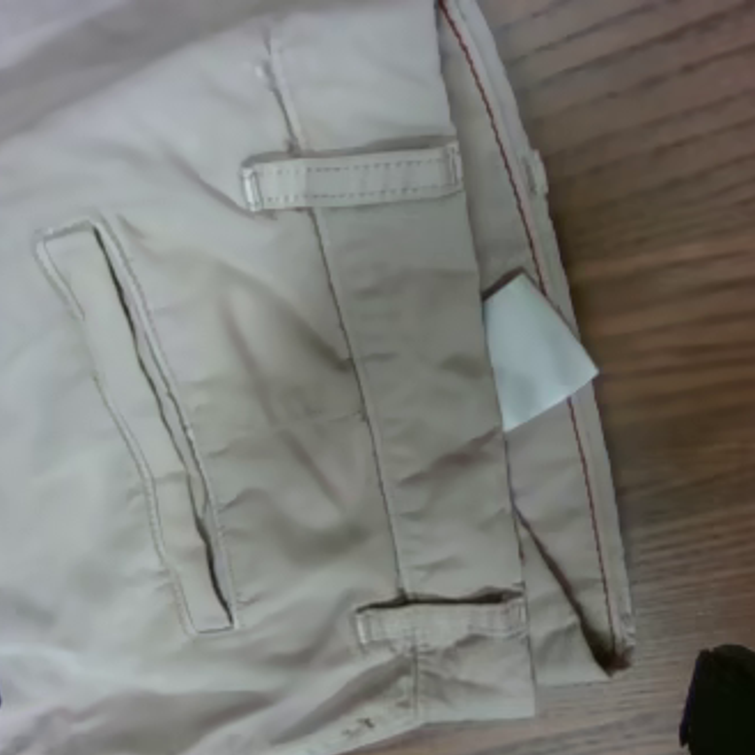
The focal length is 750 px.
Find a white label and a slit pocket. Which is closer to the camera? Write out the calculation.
White label: at (540, 347), depth ≈ 22.0 cm
Slit pocket: at (152, 469), depth ≈ 25.2 cm
Depths: 22.0 < 25.2
Closer to the camera: white label
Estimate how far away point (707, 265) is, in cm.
21.2
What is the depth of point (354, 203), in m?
0.21
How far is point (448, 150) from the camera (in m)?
0.21
